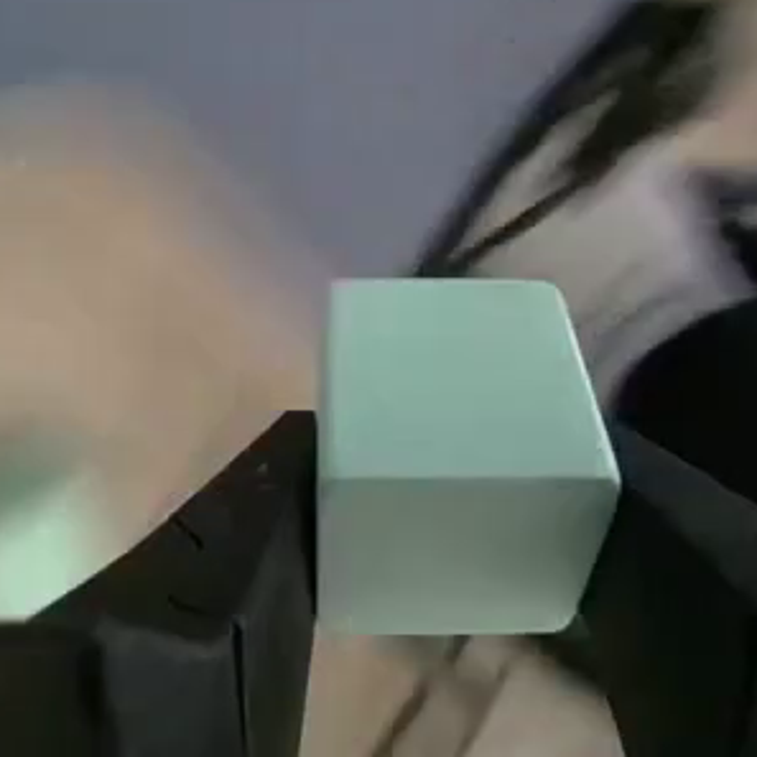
<question>How wide is the small mint-green cube, so I know how far to open the claw?</question>
<answer>Something like 2.9 centimetres.</answer>
<question>Give me the longest visible dimension of the small mint-green cube.</question>
<answer>around 4.2 centimetres</answer>
<question>Say the depth of the small mint-green cube.</question>
<answer>About 8.1 centimetres from the camera.</answer>
